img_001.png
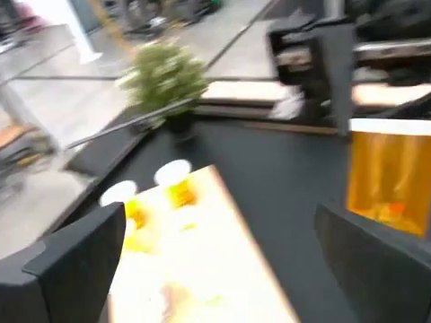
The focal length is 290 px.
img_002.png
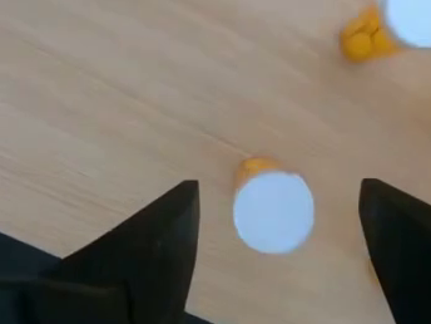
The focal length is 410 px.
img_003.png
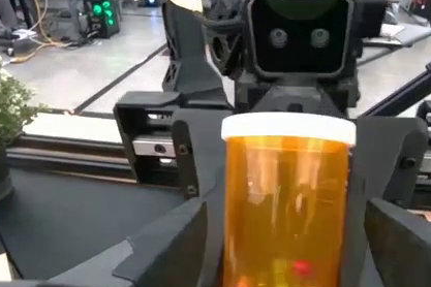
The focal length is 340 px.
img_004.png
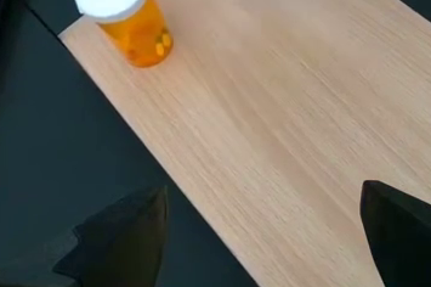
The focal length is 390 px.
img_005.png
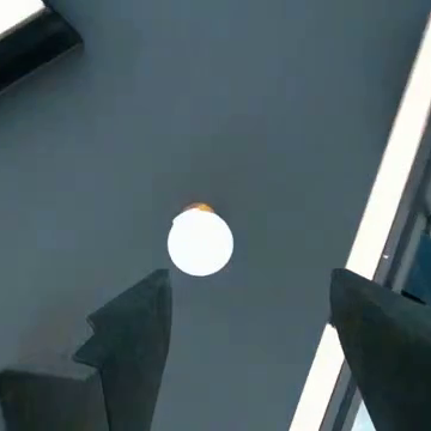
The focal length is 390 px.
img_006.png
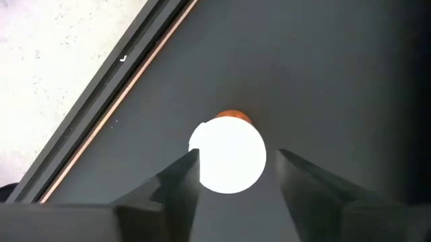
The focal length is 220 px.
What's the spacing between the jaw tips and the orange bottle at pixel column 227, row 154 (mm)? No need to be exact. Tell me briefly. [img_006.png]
I'd put it at 7 millimeters.

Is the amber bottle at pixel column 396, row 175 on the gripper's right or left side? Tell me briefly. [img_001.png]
Right, that's it.

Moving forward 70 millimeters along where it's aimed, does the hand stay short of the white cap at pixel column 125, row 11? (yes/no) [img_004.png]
yes

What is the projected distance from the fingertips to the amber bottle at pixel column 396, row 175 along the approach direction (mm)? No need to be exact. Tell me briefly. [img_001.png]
Approx. 42 millimeters.

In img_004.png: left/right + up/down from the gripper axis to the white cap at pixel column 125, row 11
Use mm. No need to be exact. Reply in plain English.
67 millimeters to the left and 45 millimeters up to line up with the white cap at pixel column 125, row 11.

